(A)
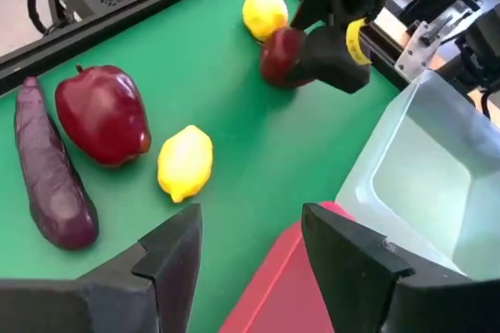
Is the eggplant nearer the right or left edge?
left
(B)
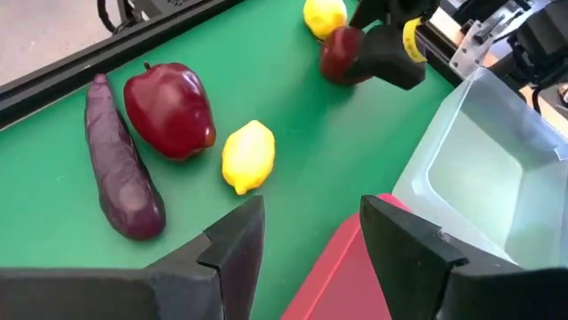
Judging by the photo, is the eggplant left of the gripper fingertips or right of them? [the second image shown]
left
